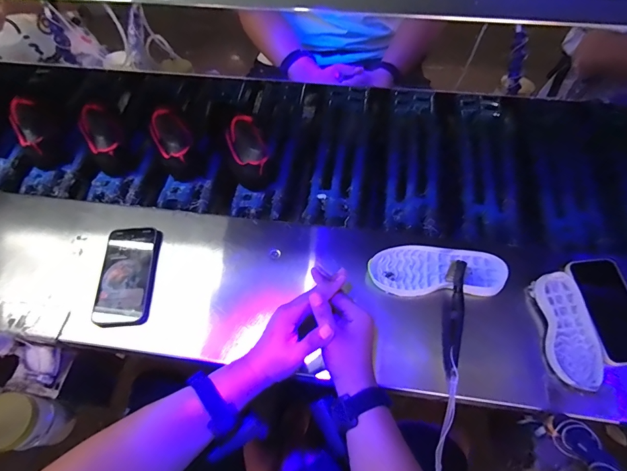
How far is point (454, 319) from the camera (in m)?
0.523
